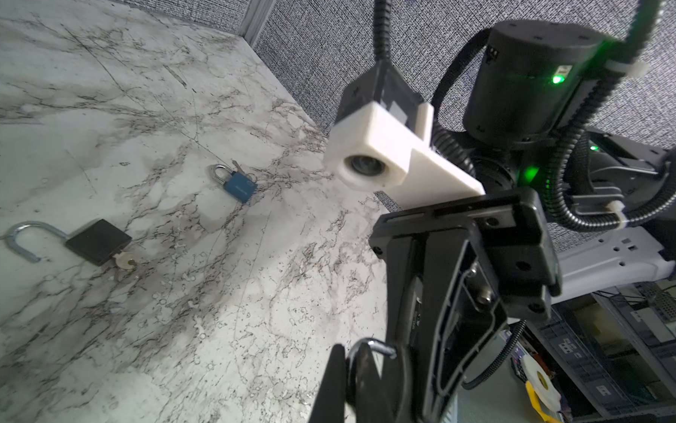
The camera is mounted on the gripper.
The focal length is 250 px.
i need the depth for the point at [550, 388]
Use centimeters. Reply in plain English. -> The point at [550, 388] has a depth from the camera of 63.6 centimeters.
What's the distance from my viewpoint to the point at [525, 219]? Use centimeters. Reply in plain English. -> The camera is separated from the point at [525, 219] by 12.1 centimeters.
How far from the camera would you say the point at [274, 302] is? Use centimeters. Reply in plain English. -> Looking through the camera, the point at [274, 302] is about 31.2 centimeters away.
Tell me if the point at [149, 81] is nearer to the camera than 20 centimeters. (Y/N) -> N.
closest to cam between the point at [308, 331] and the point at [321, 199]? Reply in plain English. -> The nearer to the camera, of the point at [308, 331] and the point at [321, 199], is the point at [308, 331].
